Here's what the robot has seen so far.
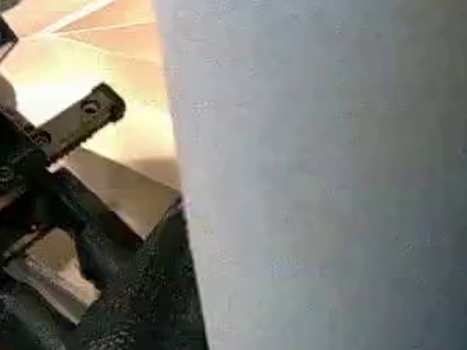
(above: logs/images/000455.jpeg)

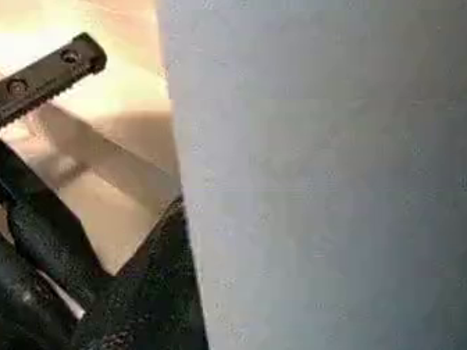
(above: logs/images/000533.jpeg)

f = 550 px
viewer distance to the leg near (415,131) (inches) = 1.7
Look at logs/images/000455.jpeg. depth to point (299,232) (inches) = 2.1
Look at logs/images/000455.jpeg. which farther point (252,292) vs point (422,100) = point (252,292)
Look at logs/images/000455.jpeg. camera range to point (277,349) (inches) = 2.5
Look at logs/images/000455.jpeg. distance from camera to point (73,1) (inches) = 18.6
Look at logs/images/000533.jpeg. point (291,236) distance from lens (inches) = 2.1
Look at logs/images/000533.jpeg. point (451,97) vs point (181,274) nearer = point (451,97)
